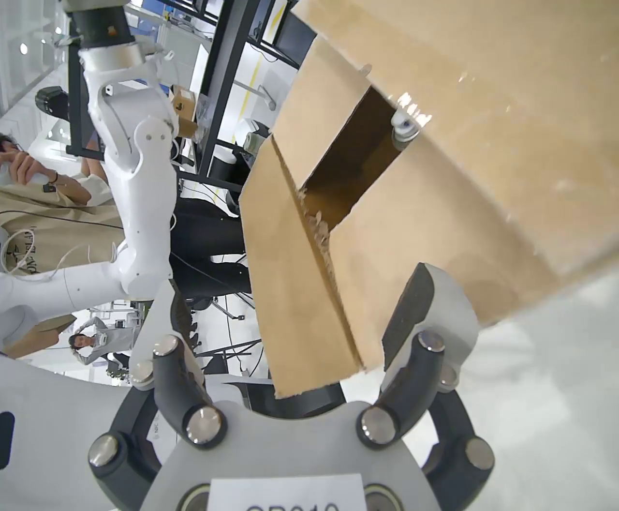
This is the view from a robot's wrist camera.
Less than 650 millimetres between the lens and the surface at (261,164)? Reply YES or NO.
YES
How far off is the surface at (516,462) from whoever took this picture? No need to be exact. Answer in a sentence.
The camera is 202 millimetres from the surface at (516,462).
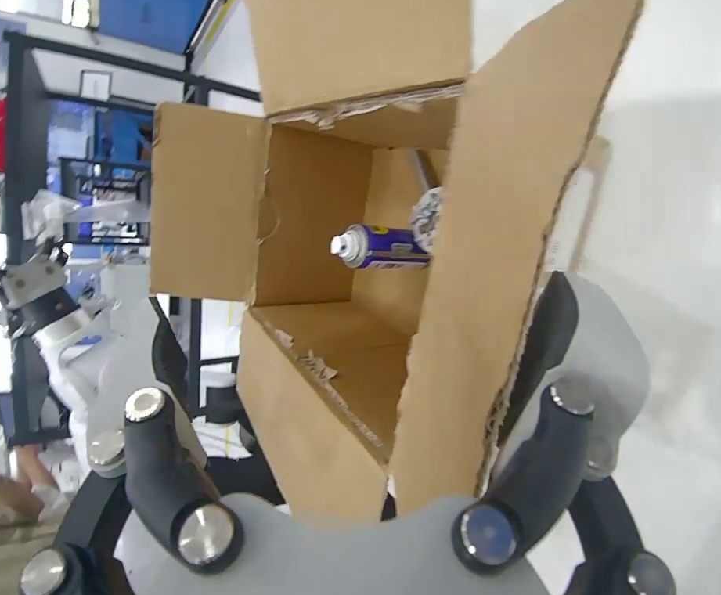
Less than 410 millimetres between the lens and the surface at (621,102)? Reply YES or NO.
YES
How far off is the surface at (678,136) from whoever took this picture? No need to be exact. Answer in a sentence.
The camera is 230 millimetres from the surface at (678,136).
